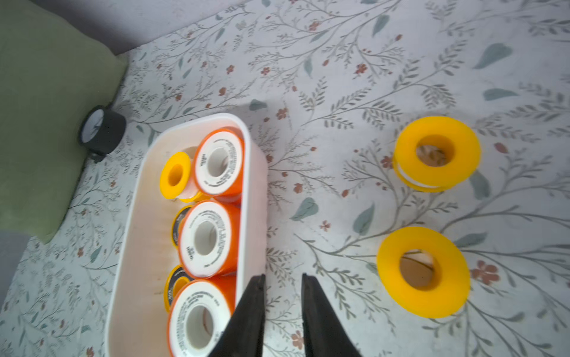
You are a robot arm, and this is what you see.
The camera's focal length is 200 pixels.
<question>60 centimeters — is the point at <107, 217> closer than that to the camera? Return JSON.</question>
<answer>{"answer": true}</answer>
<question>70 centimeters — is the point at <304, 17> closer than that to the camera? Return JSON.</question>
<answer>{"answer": true}</answer>
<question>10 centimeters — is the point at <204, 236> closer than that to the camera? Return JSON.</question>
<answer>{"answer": false}</answer>
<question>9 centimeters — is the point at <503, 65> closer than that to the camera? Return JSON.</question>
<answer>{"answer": false}</answer>
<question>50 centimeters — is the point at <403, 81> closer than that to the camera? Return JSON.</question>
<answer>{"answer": true}</answer>
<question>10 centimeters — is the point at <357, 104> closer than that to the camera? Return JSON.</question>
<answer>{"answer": false}</answer>
